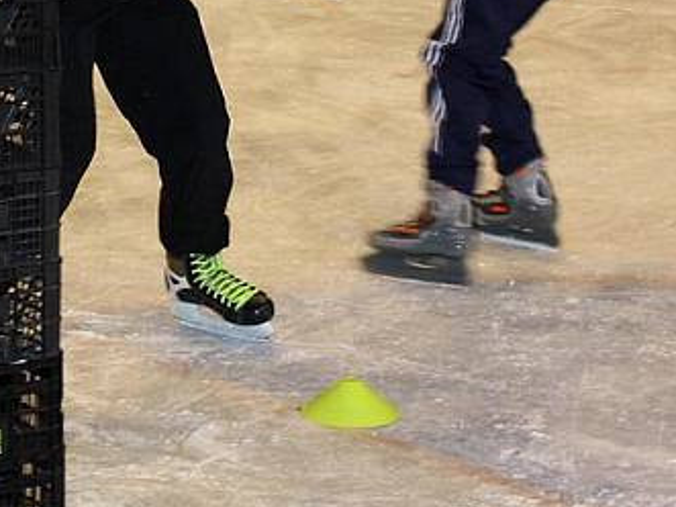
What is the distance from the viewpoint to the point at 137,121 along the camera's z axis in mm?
4565

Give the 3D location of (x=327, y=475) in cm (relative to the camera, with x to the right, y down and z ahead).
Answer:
(-2, 38, 382)

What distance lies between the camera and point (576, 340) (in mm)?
4672

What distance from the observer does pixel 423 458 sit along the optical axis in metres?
3.92

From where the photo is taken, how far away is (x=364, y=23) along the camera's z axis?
856 centimetres

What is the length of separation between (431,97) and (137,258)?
32.3 inches

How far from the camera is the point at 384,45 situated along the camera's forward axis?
8098mm

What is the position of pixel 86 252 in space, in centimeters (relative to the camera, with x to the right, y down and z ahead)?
(-61, 0, 528)

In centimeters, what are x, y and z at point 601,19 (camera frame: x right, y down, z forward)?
(105, -93, 866)

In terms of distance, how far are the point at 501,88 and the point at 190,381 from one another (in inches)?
55.5

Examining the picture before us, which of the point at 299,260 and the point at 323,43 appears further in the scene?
the point at 323,43

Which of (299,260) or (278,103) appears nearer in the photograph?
(299,260)

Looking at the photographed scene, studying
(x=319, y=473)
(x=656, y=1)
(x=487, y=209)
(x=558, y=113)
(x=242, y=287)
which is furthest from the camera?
(x=656, y=1)

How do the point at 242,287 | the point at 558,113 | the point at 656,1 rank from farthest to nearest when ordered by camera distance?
the point at 656,1
the point at 558,113
the point at 242,287

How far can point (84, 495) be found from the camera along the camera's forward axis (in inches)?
146

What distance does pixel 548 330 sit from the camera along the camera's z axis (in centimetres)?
475

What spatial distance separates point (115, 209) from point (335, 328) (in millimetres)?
1157

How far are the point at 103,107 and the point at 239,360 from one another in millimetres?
2628

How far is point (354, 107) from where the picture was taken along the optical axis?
23.1 ft

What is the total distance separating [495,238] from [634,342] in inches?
34.8

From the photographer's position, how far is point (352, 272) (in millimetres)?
5184

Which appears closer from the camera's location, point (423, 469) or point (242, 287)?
point (423, 469)

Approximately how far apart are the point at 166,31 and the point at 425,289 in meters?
1.00
